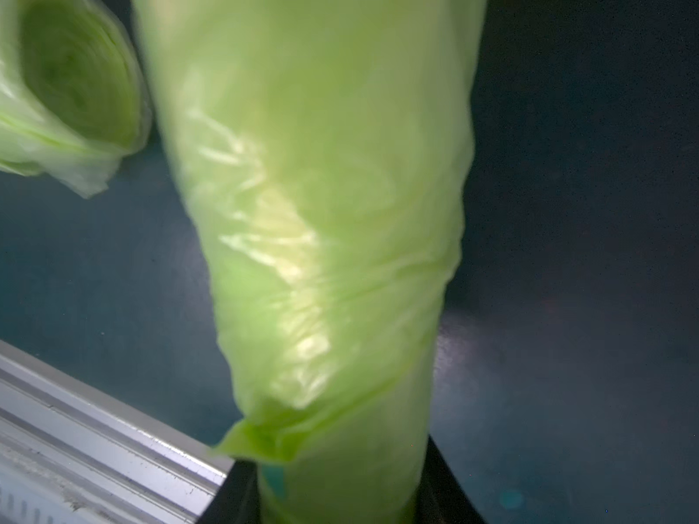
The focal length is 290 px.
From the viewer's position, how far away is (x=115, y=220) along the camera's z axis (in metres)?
0.144

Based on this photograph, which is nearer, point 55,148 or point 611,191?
point 55,148

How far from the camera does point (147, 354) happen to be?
16.1cm

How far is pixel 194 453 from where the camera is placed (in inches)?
6.65

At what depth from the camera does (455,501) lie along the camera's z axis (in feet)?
0.190

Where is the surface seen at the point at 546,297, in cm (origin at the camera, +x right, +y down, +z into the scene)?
(8.2, 1.4, 12.9)

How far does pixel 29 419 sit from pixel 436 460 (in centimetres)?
26.1

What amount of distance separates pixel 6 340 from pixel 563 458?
0.320 m

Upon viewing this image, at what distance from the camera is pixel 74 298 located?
0.158 metres

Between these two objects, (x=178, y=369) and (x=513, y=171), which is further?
(x=178, y=369)

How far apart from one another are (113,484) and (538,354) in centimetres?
25.7

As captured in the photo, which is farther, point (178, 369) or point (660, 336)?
point (178, 369)

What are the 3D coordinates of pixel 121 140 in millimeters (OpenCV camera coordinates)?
(-91, -45, 111)

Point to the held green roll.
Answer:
(328, 249)

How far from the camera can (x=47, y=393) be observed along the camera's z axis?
17.2 cm

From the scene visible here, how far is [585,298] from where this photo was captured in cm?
12.8

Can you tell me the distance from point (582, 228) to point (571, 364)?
0.055m

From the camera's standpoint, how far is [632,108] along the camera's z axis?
112 millimetres
